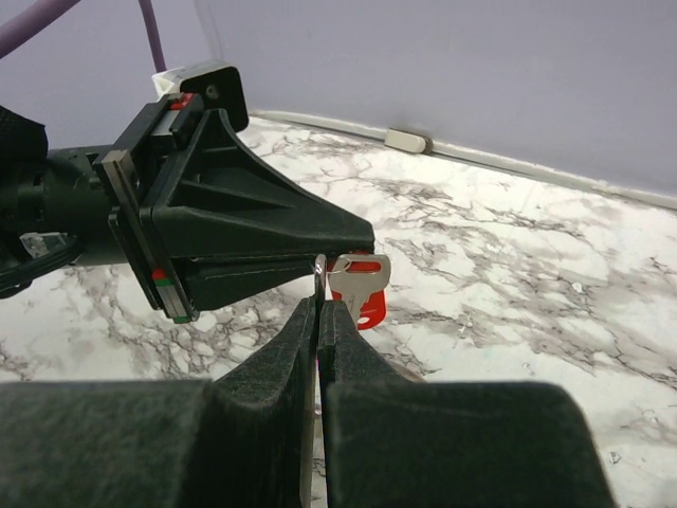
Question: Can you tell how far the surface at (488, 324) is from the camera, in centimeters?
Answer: 36.9 centimeters.

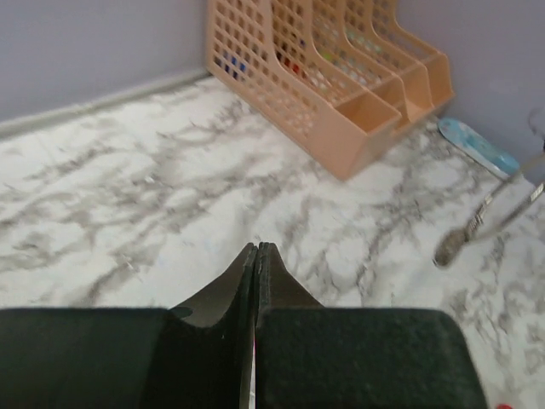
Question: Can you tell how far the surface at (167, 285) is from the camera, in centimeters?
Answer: 33.4 centimeters.

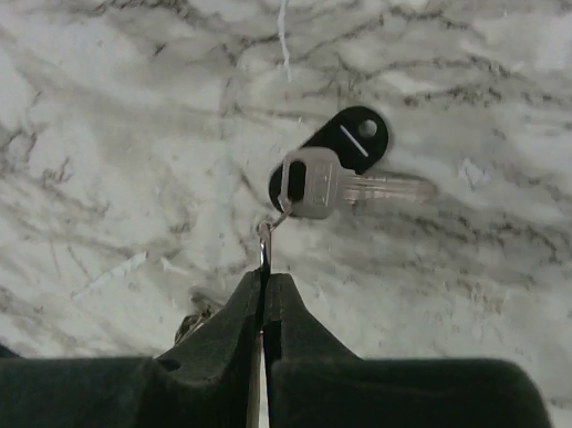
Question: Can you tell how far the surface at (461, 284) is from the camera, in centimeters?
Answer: 16.6 centimeters.

